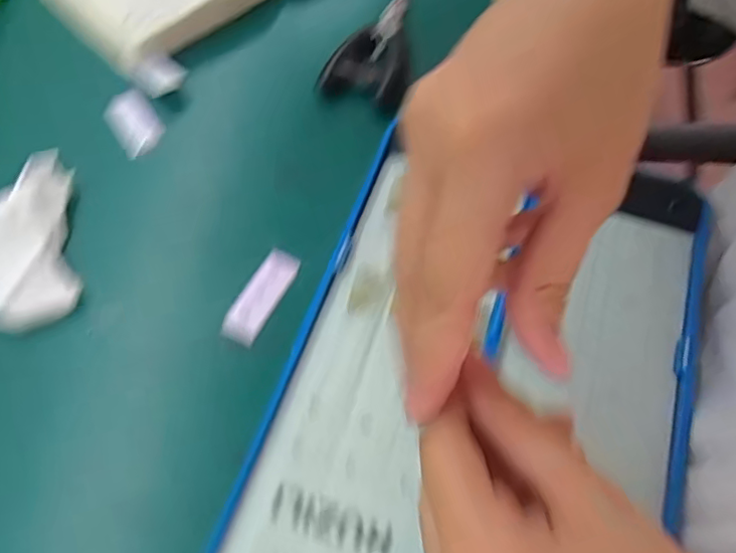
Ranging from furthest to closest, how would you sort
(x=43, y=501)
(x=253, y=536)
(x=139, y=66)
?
(x=43, y=501) → (x=139, y=66) → (x=253, y=536)

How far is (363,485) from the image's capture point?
263 millimetres

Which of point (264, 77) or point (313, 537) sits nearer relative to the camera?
point (313, 537)

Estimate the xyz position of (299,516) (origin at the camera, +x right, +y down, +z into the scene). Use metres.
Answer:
(-0.030, 0.103, 0.258)

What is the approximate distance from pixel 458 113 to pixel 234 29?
0.326m

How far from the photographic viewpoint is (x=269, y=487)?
26.2 cm

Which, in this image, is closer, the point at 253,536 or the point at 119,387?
the point at 253,536

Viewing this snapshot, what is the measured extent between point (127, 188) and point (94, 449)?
0.210m

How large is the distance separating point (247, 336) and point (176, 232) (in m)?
0.221

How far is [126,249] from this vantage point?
18.76 inches

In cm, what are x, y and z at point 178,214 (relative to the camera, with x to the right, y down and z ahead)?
(-15.5, -5.1, 48.5)

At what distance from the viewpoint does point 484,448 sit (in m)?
0.181

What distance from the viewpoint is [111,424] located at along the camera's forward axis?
479mm

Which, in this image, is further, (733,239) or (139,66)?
(139,66)

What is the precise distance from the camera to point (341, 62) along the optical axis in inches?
15.11

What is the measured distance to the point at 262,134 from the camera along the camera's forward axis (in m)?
0.477

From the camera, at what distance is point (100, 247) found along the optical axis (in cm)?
46.5

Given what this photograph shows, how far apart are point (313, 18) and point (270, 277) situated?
0.764 ft

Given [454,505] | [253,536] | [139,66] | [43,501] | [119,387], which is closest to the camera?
[454,505]

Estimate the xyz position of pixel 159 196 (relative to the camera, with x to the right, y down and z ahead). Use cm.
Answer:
(-16.6, -6.4, 47.0)

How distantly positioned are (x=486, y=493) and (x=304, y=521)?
11.4cm

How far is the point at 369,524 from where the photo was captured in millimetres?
255

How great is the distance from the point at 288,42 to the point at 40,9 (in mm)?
188
